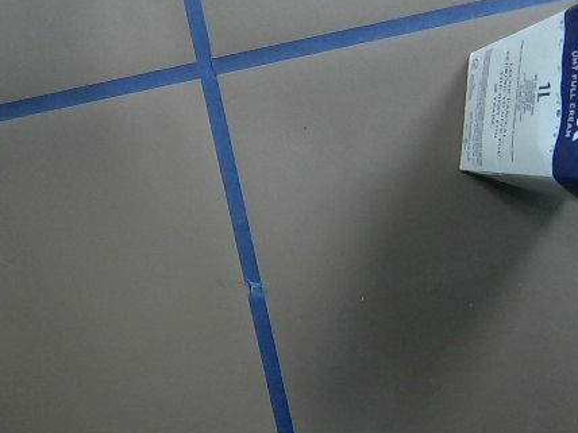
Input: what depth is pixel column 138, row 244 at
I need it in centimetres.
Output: Roughly 36.7cm from the viewpoint.
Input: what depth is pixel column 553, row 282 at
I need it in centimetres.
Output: Roughly 38.6cm from the viewpoint.
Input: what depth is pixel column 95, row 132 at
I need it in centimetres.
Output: Roughly 35.8cm from the viewpoint.
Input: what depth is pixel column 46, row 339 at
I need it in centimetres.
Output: Roughly 36.9cm from the viewpoint.
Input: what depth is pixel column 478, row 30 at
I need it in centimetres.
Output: Roughly 36.8cm from the viewpoint.
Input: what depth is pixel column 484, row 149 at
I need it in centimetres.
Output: Roughly 33.9cm from the viewpoint.
